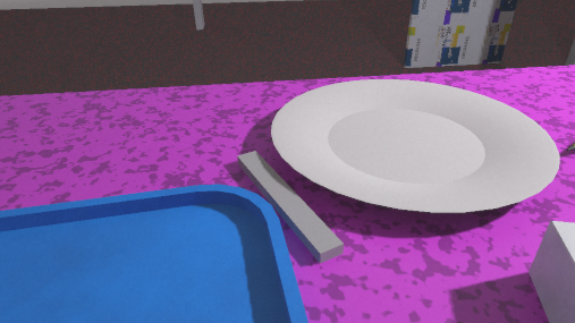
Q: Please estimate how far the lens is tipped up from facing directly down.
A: 58 deg.
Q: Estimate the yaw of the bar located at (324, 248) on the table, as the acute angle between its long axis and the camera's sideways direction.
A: 62 deg.
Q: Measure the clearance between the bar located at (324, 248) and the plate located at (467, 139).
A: 1.2cm.
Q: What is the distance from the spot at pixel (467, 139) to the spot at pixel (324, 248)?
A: 19.2cm.
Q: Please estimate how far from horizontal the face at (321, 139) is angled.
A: 19 deg.
